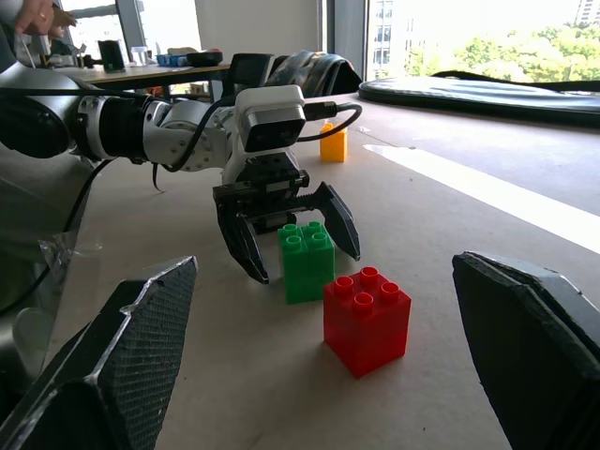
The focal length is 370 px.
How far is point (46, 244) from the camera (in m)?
0.29
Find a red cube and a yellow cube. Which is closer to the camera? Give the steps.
Red cube: pixel (366, 307), depth ~ 16.2 cm
Yellow cube: pixel (334, 145), depth ~ 44.5 cm
Depths: 16.2 < 44.5
Closer to the camera: red cube
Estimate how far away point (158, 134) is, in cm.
33.6
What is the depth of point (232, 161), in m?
0.30
